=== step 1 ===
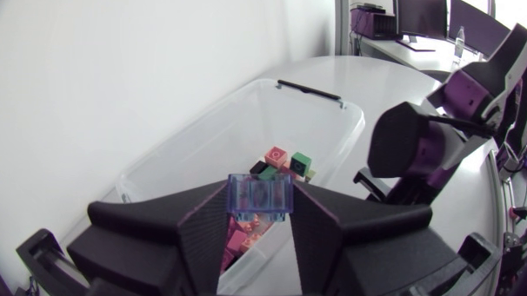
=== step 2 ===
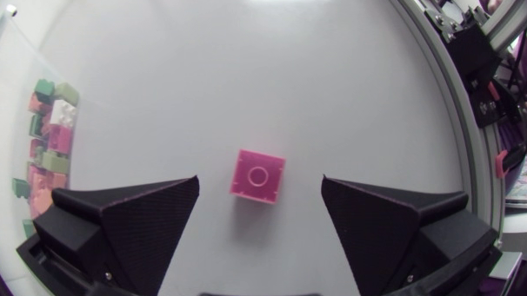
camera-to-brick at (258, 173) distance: 13 centimeters.
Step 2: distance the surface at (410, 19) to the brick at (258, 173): 27 centimeters.
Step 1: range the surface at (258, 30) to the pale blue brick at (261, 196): 74 centimeters.
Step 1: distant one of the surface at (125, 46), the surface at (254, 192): The surface at (125, 46).
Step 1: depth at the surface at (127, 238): 4 centimeters.
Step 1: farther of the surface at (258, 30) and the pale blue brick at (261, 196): The surface at (258, 30).
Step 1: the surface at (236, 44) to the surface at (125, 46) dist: 38 centimeters.
